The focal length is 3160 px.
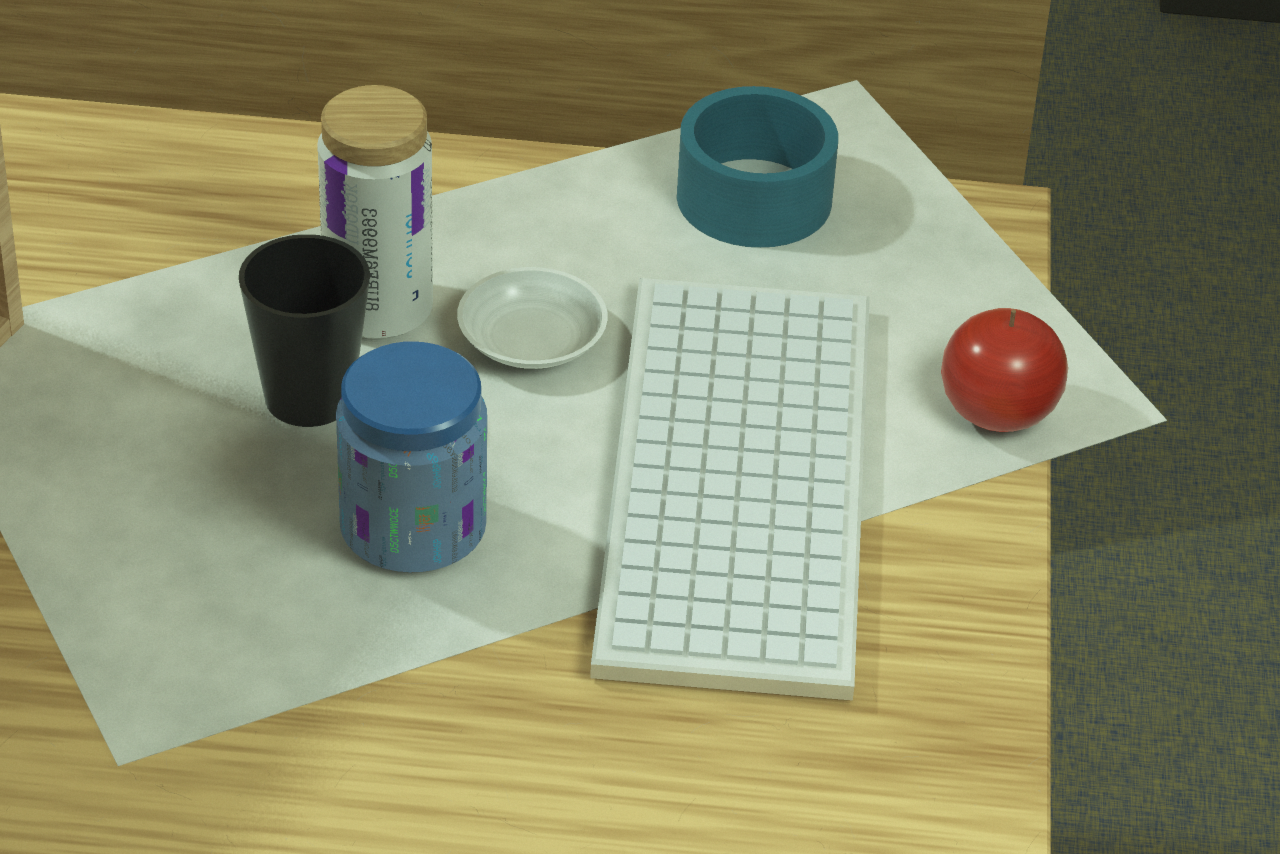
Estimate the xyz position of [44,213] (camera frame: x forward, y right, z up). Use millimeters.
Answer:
(1820, -343, 123)

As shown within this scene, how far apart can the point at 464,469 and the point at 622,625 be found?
0.363ft

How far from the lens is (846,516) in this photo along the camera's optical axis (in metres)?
1.637

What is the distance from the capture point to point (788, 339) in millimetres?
1735

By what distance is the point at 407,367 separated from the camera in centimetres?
158.0

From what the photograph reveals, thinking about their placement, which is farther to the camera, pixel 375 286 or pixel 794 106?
pixel 794 106

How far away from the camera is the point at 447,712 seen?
5.065 feet

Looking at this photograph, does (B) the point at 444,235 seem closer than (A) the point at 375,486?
No

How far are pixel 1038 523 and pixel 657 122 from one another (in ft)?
2.250

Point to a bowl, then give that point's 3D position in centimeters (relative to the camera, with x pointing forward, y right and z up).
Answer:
(532, 317), at (176.1, -6.0, 6.1)

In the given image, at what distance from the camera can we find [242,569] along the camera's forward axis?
5.284 feet

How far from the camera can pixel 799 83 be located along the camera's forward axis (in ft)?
7.299

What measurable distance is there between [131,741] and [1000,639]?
436 mm

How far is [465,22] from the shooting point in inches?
87.30

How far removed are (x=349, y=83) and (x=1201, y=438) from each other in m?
0.826

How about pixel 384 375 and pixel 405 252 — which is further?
pixel 405 252

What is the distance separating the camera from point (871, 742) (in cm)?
154.0

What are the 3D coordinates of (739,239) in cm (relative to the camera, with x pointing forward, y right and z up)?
(181.9, 5.7, 10.8)
